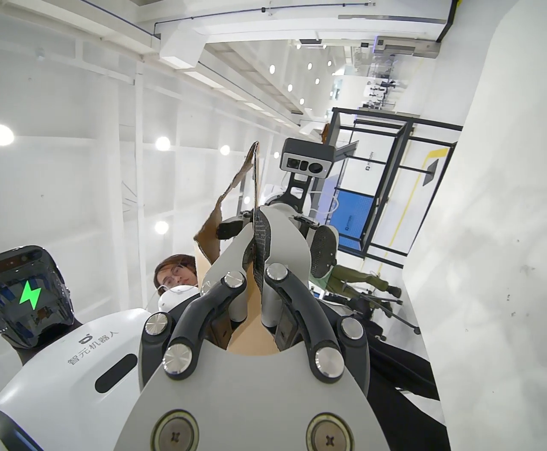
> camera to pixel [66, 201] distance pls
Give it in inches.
99.7 inches
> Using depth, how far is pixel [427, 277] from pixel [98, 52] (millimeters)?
3825 millimeters
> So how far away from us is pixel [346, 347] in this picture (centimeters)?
6.6 centimeters
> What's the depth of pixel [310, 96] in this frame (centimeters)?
509.4 centimeters
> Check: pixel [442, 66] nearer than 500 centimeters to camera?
Yep
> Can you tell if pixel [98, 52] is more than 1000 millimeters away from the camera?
Yep
